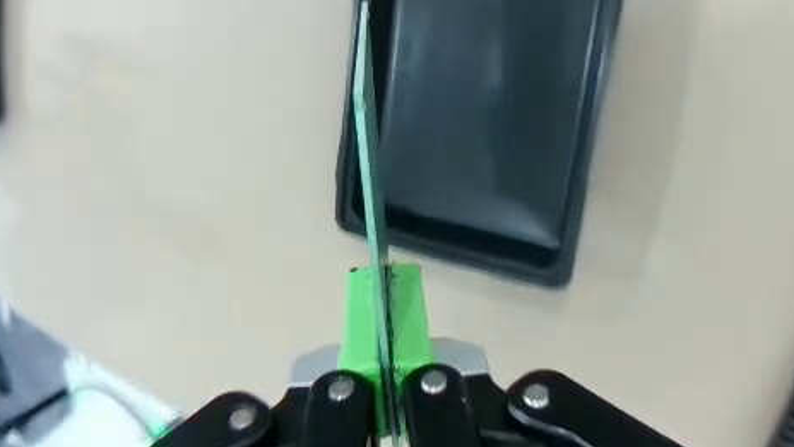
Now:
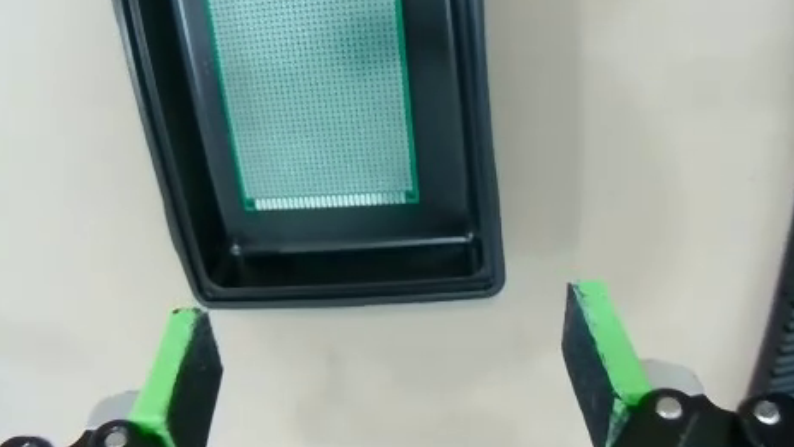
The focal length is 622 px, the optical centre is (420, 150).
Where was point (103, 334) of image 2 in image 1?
[243, 234]
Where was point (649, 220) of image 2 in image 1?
[698, 282]
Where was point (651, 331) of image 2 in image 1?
[674, 384]
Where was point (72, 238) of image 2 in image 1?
[253, 150]
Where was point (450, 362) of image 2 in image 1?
[506, 350]
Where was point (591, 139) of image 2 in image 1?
[668, 198]
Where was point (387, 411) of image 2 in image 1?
hidden
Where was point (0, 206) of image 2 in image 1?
[205, 107]
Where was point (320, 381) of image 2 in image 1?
hidden
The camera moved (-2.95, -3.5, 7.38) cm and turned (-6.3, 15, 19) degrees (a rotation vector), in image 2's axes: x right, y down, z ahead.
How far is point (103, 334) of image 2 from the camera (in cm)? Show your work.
Same point in image 1: (243, 234)
Lens distortion: too large to triangulate
Depth by eye ≈ 31.4 cm
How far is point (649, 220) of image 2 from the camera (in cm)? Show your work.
Same point in image 1: (698, 282)
Lens distortion: too large to triangulate
Depth by eye ≈ 27.1 cm
